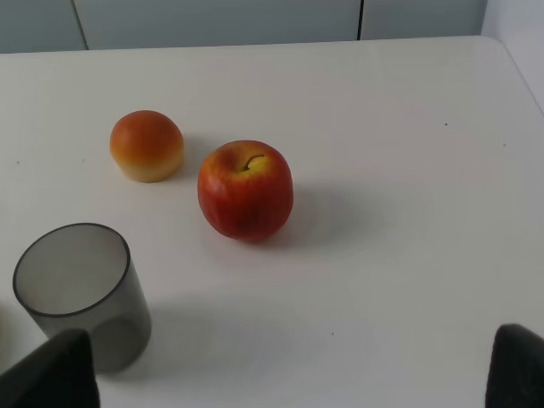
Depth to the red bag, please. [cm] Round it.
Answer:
This photo doesn't show any red bag.
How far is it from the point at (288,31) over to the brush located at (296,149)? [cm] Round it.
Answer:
I can't see the brush here.
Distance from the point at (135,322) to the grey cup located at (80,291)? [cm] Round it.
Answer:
My estimate is 5 cm.
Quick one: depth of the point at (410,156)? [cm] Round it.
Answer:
53 cm or so.
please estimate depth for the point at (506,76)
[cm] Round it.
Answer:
61 cm.
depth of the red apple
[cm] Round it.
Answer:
About 41 cm.
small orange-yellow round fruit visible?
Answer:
yes
